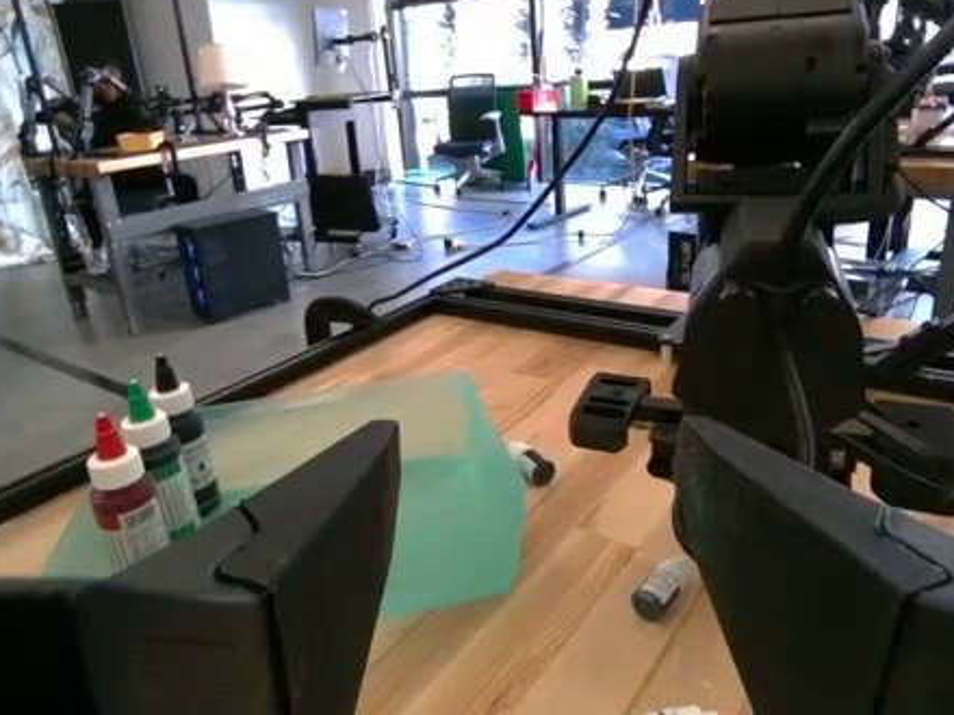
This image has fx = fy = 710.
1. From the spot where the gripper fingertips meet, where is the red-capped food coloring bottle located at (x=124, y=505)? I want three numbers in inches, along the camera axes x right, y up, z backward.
(-8.2, -3.1, -11.0)
